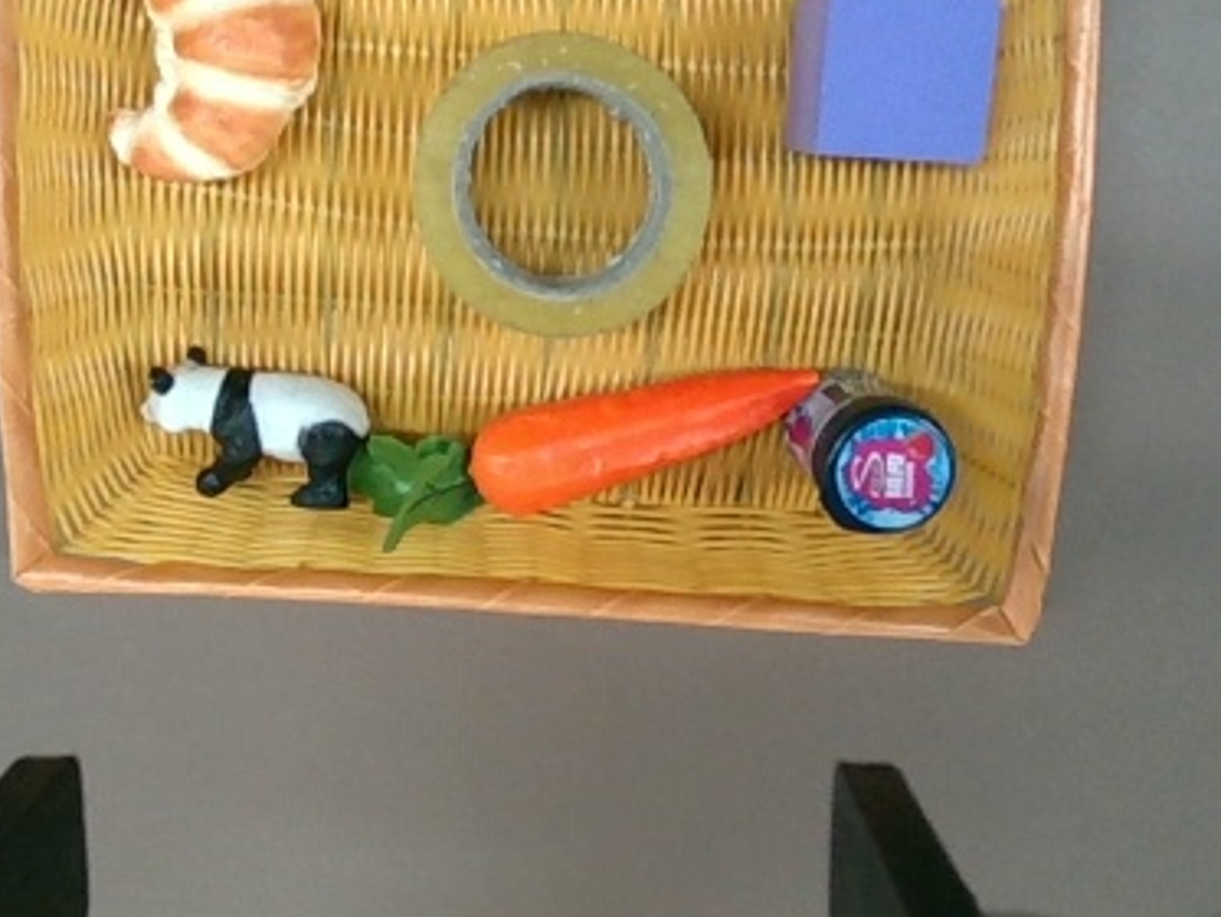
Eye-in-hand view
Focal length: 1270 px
how far away is the tape from the camera in this shot
A rough figure will do. -> 18 inches
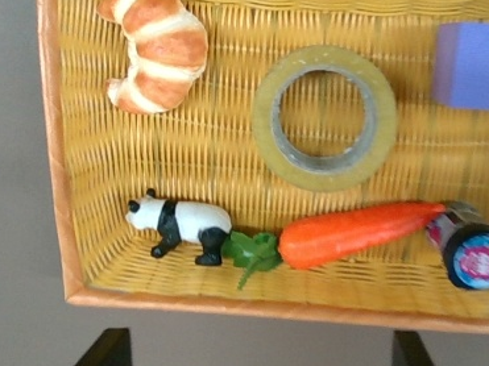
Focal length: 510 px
how far away is the tape from the camera in this shot
A rough figure will do. -> 16 inches
